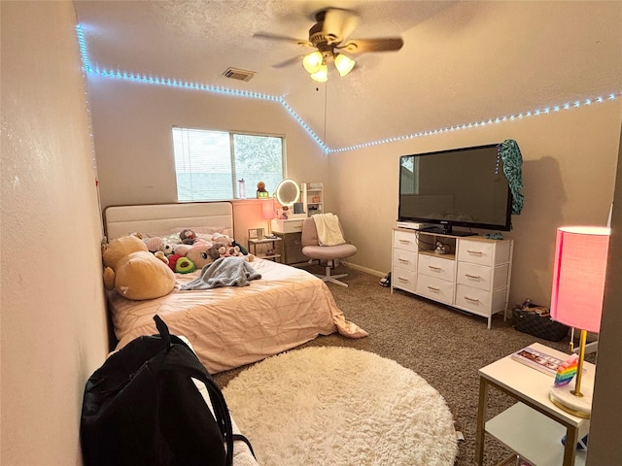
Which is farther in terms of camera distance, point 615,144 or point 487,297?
point 487,297

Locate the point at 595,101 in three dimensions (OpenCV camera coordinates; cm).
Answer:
(222, -103, 247)

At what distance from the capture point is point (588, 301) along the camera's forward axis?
1029mm

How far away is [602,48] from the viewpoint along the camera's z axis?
6.98ft

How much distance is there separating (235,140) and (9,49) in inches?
164

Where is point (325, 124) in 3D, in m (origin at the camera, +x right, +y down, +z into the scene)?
(0.21, -1.60, 4.68)

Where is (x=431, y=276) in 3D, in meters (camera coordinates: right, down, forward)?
(1.30, 0.47, 3.42)

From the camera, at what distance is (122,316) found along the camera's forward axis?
2080 millimetres

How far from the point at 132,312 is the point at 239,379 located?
0.83m

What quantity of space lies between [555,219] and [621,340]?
2.86 metres

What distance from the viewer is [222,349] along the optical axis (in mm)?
2242

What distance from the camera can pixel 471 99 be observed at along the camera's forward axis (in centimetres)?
303

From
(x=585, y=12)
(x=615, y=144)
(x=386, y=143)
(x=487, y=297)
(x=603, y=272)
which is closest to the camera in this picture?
(x=603, y=272)

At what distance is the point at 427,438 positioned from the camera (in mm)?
1595

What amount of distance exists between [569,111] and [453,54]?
3.49 ft

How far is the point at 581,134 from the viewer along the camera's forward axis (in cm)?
258

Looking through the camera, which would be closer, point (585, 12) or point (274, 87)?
point (585, 12)

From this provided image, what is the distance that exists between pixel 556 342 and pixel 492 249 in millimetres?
891

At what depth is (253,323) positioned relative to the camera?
2352 mm

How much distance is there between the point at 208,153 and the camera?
4.29 m

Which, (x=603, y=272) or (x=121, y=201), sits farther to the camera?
(x=121, y=201)

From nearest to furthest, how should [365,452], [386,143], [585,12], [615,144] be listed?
1. [365,452]
2. [585,12]
3. [615,144]
4. [386,143]

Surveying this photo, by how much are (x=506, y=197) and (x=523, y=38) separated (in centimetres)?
124
